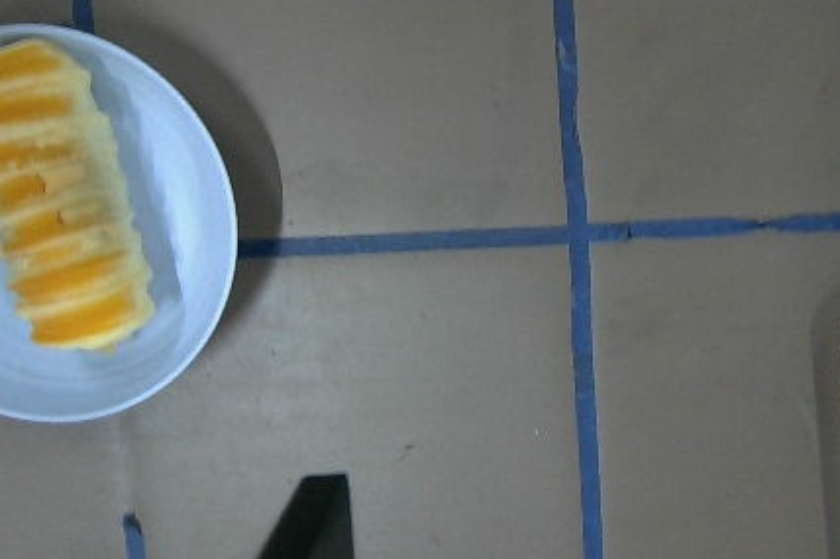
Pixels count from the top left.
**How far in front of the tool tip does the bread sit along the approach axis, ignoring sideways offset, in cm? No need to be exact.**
About 27 cm.

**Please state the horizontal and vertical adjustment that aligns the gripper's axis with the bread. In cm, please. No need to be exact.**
26 cm to the left / 4 cm up.

